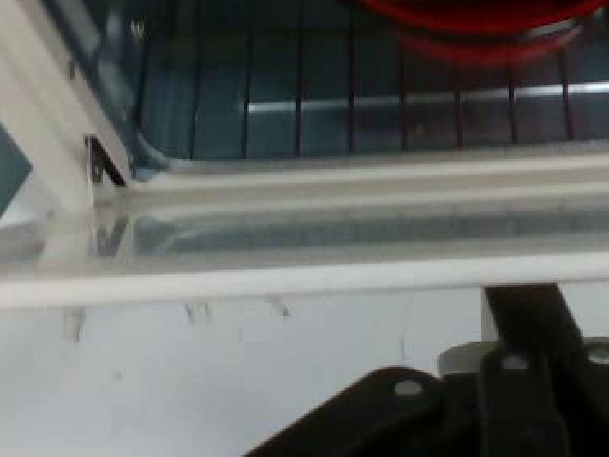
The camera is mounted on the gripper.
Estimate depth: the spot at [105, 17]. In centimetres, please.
39.9
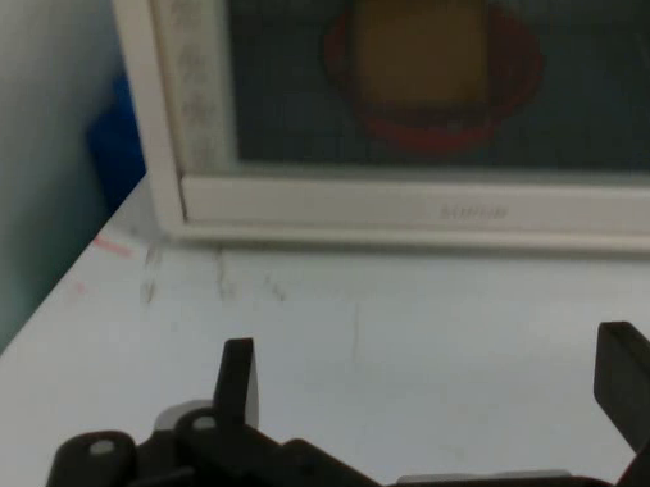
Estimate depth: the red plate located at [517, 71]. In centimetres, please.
47.0
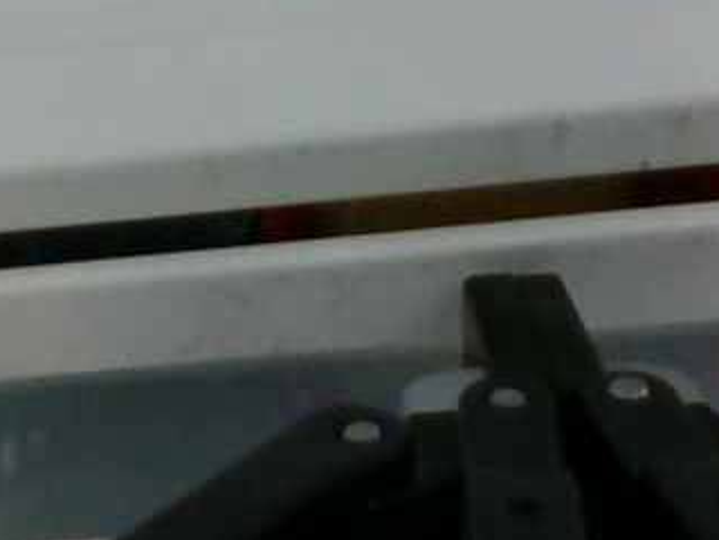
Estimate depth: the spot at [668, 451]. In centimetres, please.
13.7
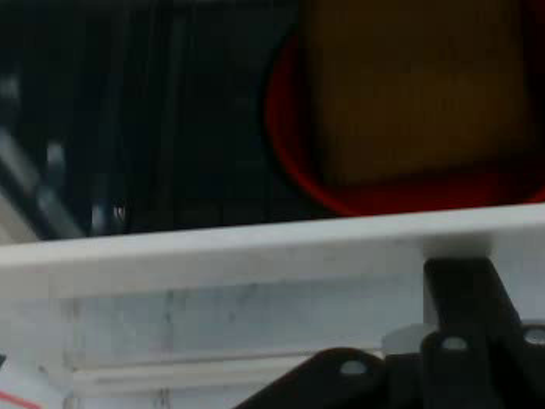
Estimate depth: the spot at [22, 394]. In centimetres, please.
48.6
